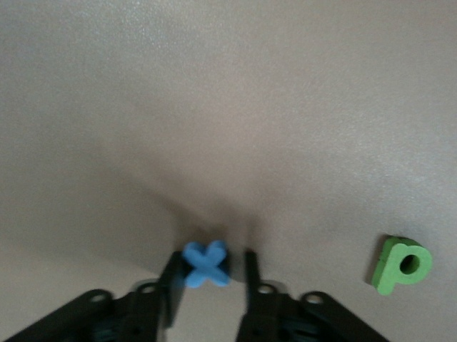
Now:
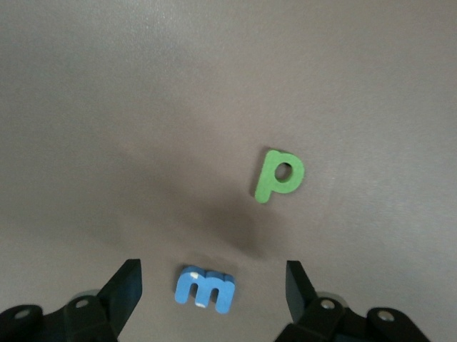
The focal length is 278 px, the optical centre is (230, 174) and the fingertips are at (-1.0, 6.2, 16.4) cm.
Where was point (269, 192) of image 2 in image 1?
[393, 284]
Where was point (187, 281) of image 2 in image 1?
out of view
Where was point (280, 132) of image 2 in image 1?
[401, 220]
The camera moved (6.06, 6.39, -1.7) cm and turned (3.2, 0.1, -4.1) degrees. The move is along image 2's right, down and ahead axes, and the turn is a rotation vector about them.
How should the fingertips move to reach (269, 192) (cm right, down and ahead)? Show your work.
Same point in image 1: (393, 284)
Lens distortion: small
Without the rotation = (393, 284) rotated by (-3.2, -0.1, 4.1) degrees = (387, 314)
Parallax in y = 314 − 192 = 122 px
Pixels from centre = 314 − 174 = 140 px
Depth = (focal length × move down − pixels from centre × move ahead) ÷ parallax = (278 × 6.39 − 140 × (-1.7)) ÷ 122 = (1776.42 − (-238)) ÷ 122 = 2014.42 ÷ 122 = 16.5 cm
Right of the camera = (x − centre x) × depth ÷ focal length = (269 − 230) × 16.5 ÷ 278 = 2.3 cm
Down from the camera = (y − centre y) × depth ÷ focal length = (192 − 174) × 16.5 ÷ 278 = 1.1 cm
Offset = (right, down, depth) − fingertips = (2.3, 1.1, 16.5) − (-1.0, 6.2, 16.4) = (3.3, -5.1, 0.1) cm
Between the fingers? no
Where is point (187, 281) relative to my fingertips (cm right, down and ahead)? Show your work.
Same point in image 1: out of view, so can't triangulate
Depth by eye ≈ 17.5 cm
Right of the camera = (x − centre x) × depth ÷ focal length = (187 − 230) × 17.5 ÷ 278 = -2.7 cm
Down from the camera = (y − centre y) × depth ÷ focal length = (281 − 174) × 17.5 ÷ 278 = 6.7 cm
Offset = (right, down, depth) − fingertips = (-2.7, 6.7, 17.5) − (-1.0, 6.2, 16.4) = (-1.7, 0.5, 1.1) cm
Between the fingers? maybe
